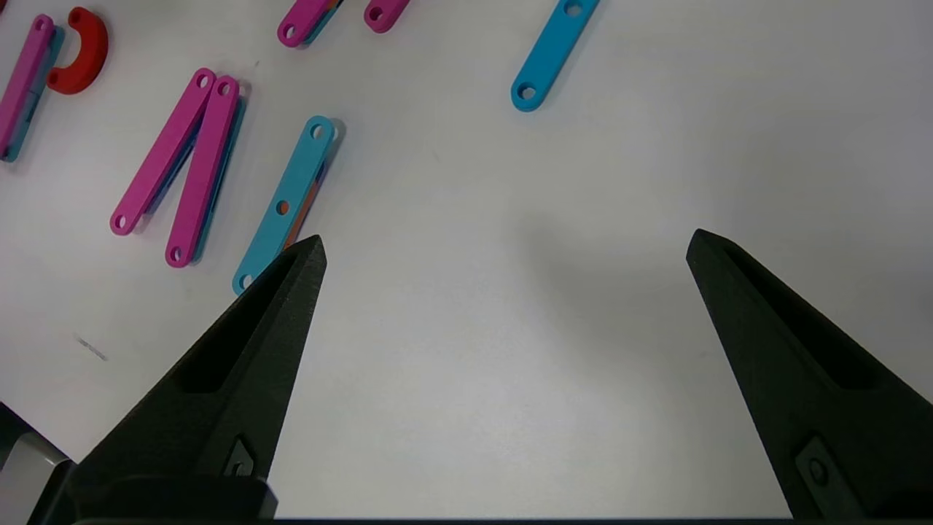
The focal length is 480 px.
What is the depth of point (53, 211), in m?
0.36
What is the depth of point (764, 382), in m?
0.09
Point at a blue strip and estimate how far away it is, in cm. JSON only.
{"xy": [533, 92], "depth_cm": 25.9}
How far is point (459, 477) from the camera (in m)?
0.25
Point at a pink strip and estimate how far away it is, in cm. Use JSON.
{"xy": [224, 93], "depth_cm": 31.5}
